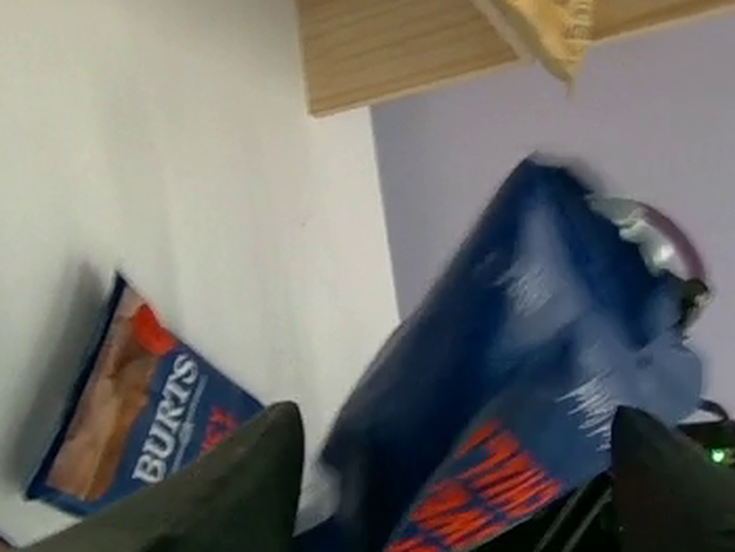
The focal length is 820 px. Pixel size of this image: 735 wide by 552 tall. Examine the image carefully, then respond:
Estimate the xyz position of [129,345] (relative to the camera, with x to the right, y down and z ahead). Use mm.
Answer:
(-129, 38, 465)

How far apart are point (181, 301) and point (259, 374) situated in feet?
0.307

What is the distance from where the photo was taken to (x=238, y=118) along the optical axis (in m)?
0.649

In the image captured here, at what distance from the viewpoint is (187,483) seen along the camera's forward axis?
0.343ft

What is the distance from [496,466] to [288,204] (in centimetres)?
54.6

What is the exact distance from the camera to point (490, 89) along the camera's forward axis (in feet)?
2.958

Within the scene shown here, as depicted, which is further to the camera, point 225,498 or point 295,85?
point 295,85

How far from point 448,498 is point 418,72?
0.601 meters

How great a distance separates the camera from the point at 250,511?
4.52 inches

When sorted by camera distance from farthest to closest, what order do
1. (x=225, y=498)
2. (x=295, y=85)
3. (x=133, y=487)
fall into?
(x=295, y=85), (x=133, y=487), (x=225, y=498)

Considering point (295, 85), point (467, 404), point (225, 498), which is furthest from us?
point (295, 85)

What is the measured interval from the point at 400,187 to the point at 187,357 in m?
0.489

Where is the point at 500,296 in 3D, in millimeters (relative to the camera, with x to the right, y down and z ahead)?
(23, 4, 138)

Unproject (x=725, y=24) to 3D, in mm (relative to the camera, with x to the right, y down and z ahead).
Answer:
(361, -255, 798)

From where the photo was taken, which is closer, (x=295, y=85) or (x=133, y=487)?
(x=133, y=487)

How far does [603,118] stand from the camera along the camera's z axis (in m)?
0.848

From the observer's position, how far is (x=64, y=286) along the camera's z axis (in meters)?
0.462

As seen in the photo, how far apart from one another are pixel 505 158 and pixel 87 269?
0.530m

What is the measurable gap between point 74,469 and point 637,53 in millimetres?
678

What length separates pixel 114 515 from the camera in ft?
0.313

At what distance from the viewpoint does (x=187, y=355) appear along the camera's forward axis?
502 mm

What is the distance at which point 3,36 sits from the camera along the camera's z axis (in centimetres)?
45.9
